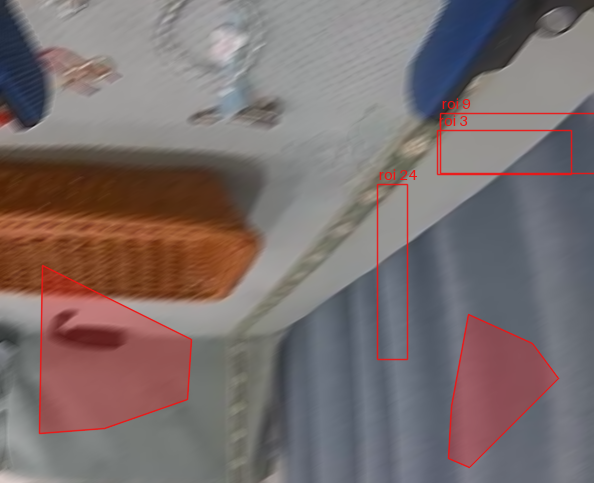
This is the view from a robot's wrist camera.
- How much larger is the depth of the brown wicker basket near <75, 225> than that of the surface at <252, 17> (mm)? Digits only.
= 64
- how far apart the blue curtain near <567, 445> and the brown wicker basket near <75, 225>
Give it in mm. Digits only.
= 492
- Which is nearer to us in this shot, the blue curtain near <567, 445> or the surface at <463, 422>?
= blue curtain near <567, 445>
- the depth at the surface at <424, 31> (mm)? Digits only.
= 236
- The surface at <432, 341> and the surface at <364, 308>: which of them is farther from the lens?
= surface at <364, 308>
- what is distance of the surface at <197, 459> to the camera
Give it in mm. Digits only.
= 1193
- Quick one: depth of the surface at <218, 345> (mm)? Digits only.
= 1238
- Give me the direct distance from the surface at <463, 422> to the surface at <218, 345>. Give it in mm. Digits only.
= 821
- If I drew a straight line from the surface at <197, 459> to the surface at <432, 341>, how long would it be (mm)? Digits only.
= 826
